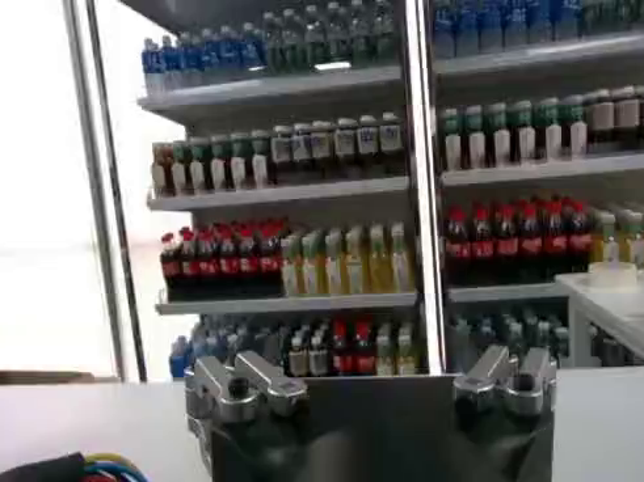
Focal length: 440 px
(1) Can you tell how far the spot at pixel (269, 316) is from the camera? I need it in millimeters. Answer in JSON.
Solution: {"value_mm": 1675}
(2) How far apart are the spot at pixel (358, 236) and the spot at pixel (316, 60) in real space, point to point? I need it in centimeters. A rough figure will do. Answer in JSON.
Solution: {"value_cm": 59}
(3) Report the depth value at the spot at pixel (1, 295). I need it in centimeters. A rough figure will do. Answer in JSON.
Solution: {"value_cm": 250}
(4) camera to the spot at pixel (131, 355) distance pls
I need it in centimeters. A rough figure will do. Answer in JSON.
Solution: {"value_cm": 231}
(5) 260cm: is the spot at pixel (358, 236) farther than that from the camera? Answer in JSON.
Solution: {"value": false}
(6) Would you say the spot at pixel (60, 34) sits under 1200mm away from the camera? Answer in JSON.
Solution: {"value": false}
